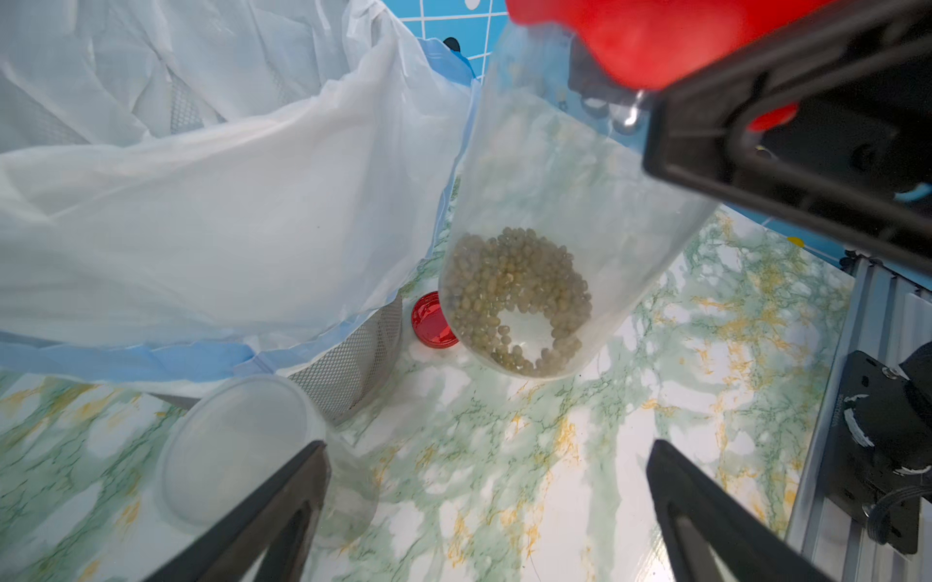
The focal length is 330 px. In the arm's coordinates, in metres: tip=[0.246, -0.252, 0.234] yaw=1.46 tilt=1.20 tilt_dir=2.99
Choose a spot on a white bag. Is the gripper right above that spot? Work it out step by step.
White bag: pixel (151, 201)
Where the gripper would land: (453, 537)
Gap right in the picture ≈ -0.097 m
Gap up in the picture ≈ 0.049 m
Picture right, in the arm's axes = (cos(yaw), sin(yaw)) = (cos(1.46), sin(1.46)) = (0.111, 0.994)
Picture up, in the arm's axes = (-sin(yaw), cos(yaw)) = (-0.994, 0.111)
Move = gap right × picture right + gap up × picture up = -0.097 × (0.111, 0.994) + 0.049 × (-0.994, 0.111) = (-0.059, -0.091) m
Target = tip + move = (0.246, -0.252) + (-0.059, -0.091) = (0.187, -0.343) m
Length of the move = √((-0.059)² + (-0.091)²) = 0.108 m
Lined up (within 0.02 m)? 0.108 ≥ 0.02, so no
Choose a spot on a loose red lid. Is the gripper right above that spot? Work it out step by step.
Loose red lid: pixel (431, 322)
Where the gripper would land: (453, 537)
Gap right in the picture ≈ -0.034 m
Gap up in the picture ≈ 0.180 m
Picture right, in the arm's axes = (cos(yaw), sin(yaw)) = (cos(1.46), sin(1.46)) = (0.111, 0.994)
Picture up, in the arm's axes = (-sin(yaw), cos(yaw)) = (-0.994, 0.111)
Move = gap right × picture right + gap up × picture up = -0.034 × (0.111, 0.994) + 0.180 × (-0.994, 0.111) = (-0.183, -0.014) m
Target = tip + move = (0.246, -0.252) + (-0.183, -0.014) = (0.063, -0.266) m
Length of the move = √((-0.183)² + (-0.014)²) = 0.184 m
Lined up (within 0.02 m)? 0.184 ≥ 0.02, so no
